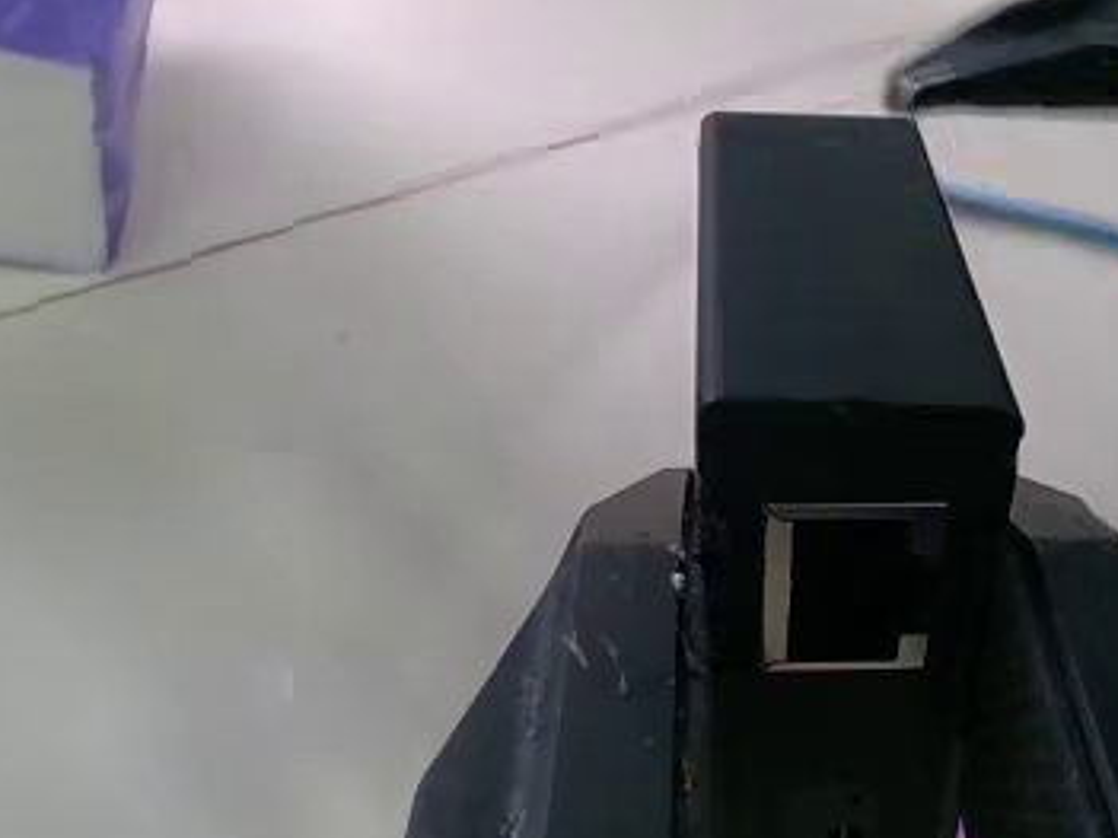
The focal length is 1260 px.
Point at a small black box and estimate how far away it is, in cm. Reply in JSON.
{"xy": [861, 415], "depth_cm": 7.7}
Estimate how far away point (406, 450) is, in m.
0.210
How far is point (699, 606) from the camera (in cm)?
7.8
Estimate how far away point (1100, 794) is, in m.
0.063
